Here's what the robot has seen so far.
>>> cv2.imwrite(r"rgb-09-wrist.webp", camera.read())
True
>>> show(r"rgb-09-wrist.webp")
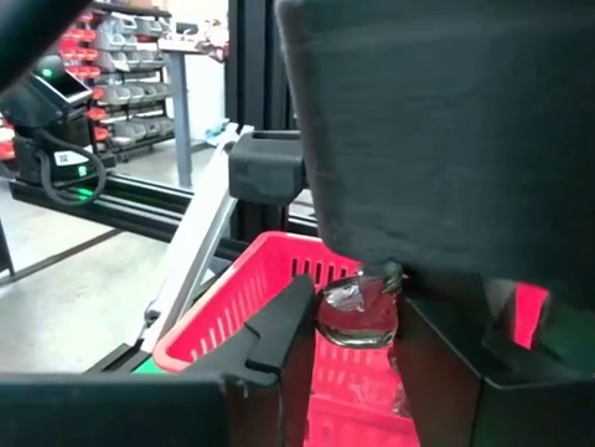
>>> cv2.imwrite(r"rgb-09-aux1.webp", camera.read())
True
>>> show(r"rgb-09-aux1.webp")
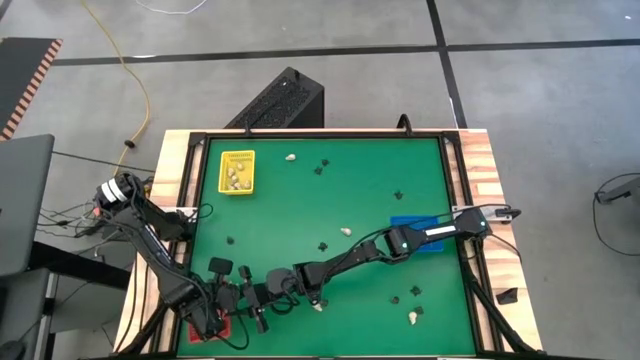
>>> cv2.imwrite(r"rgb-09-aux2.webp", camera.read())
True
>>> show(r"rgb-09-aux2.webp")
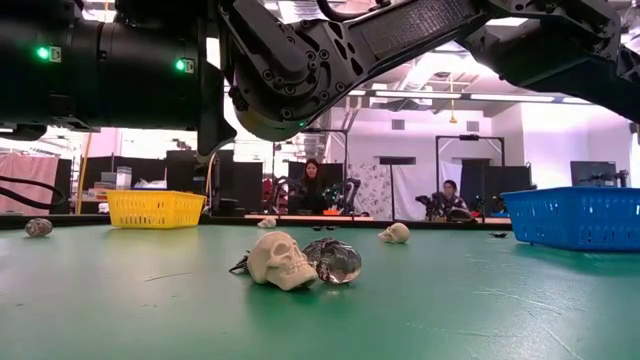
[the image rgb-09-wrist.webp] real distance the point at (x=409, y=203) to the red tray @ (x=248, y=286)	16 centimeters.
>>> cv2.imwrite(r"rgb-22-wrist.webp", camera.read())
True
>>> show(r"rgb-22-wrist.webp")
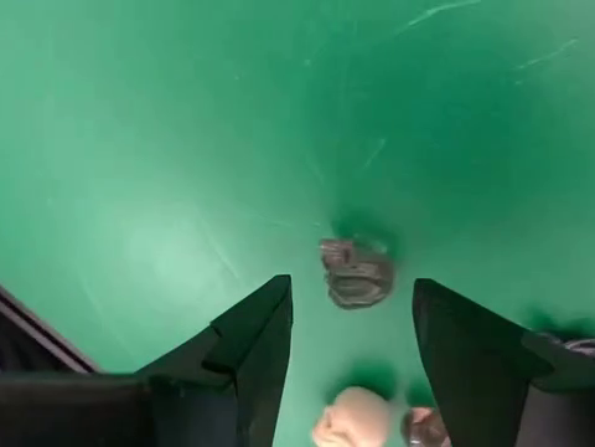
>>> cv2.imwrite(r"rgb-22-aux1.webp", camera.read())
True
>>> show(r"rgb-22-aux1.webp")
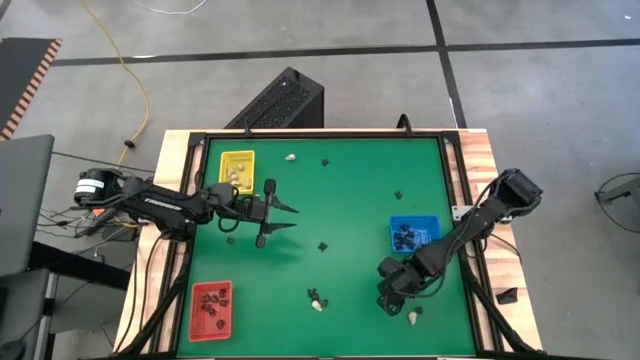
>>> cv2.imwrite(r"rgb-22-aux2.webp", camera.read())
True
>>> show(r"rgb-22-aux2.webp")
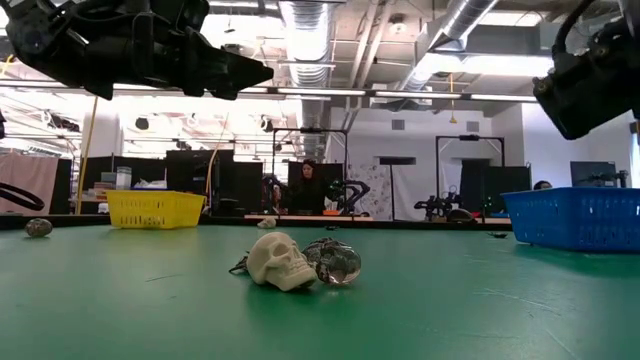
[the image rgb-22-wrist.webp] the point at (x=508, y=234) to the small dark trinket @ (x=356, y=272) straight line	4 centimeters.
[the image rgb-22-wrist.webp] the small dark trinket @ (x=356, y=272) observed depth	11 centimeters.
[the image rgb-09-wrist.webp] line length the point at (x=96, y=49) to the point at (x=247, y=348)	360 centimeters.
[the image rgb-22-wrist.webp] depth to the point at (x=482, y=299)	12 centimeters.
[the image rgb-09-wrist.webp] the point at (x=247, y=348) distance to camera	7 centimeters.
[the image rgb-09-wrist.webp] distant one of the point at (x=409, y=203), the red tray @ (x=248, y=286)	The red tray @ (x=248, y=286).
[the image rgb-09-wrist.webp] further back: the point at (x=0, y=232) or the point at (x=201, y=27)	The point at (x=201, y=27).
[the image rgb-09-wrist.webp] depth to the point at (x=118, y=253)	203 centimeters.
